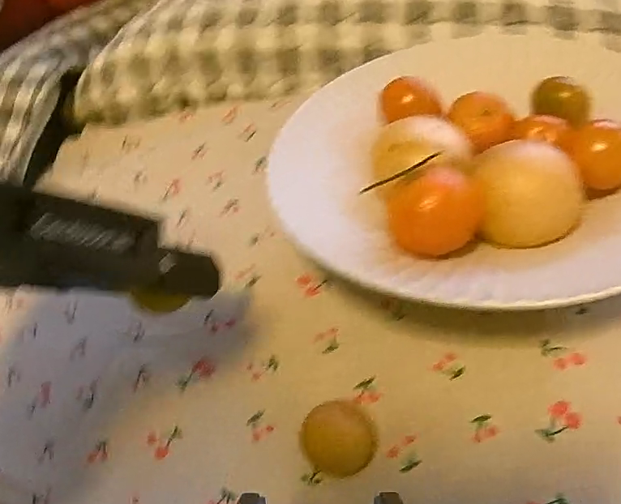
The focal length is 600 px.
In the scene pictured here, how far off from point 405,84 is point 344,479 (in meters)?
0.193

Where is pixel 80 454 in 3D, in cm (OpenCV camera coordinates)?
(-10.1, 8.5, 23.9)

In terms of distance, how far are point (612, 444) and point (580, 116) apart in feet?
0.533

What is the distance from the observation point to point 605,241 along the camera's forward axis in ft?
0.733

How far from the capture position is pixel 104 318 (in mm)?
301

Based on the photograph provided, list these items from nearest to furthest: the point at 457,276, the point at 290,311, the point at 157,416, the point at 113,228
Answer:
1. the point at 113,228
2. the point at 457,276
3. the point at 157,416
4. the point at 290,311

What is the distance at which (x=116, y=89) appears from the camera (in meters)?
0.447

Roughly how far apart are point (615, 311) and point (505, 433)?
0.248 ft

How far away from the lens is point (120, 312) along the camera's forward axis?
302mm

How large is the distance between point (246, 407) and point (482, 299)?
0.105 meters

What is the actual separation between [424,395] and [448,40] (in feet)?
0.712

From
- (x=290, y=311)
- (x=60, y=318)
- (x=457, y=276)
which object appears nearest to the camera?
(x=457, y=276)

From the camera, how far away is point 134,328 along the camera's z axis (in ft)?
0.949

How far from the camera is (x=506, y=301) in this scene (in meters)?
0.188

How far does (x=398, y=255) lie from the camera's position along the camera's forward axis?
0.239 meters

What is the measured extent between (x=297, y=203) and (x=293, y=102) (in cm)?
16.0

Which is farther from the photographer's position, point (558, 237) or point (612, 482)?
point (558, 237)

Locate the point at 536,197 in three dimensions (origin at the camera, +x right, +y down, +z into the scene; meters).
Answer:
(0.087, -0.024, 0.225)

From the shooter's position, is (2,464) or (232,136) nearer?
(2,464)

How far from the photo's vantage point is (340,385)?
9.16 inches

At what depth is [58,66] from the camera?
457 millimetres

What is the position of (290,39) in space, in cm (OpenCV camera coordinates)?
(-1.4, -14.7, 39.6)

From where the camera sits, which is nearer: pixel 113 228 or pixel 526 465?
pixel 113 228
